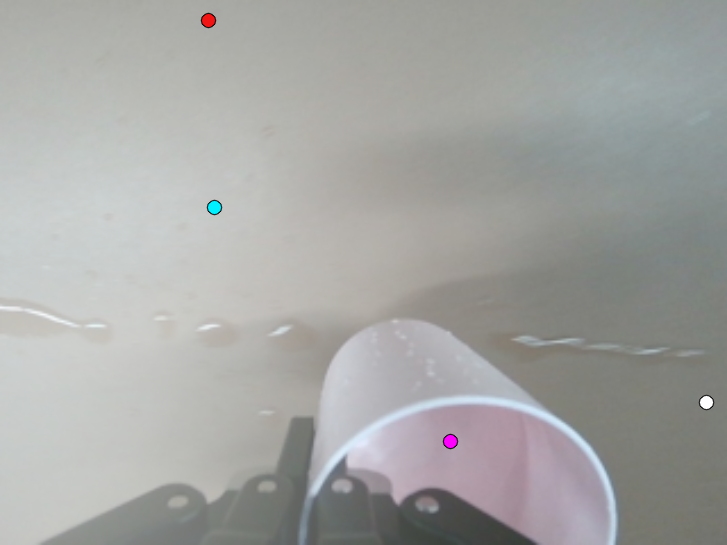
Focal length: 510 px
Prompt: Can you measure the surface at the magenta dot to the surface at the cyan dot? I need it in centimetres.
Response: 15 cm or so.

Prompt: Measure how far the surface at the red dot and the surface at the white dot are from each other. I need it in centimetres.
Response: Estimated: 30 cm.

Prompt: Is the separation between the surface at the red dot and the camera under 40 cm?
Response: yes

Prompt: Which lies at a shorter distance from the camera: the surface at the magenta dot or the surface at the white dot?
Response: I'd say the surface at the magenta dot.

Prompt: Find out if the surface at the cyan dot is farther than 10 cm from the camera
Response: yes

